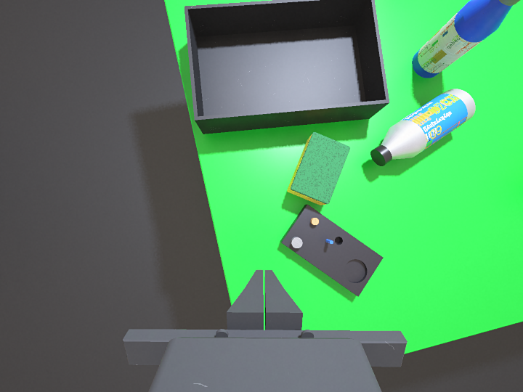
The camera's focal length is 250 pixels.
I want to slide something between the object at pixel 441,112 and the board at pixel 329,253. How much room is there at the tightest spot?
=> 11 cm.
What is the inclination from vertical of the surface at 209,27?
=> 0 deg.
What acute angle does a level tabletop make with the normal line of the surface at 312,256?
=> 90 deg.
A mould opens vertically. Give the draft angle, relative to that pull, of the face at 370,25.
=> 0 deg.
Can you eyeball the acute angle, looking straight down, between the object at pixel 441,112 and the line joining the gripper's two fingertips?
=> 33 deg.
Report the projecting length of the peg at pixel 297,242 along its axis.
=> 1 cm.
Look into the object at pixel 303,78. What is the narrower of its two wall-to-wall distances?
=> 16 cm.
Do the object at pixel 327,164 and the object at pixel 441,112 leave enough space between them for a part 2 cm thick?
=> Yes.
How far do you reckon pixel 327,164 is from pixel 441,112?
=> 18 cm.
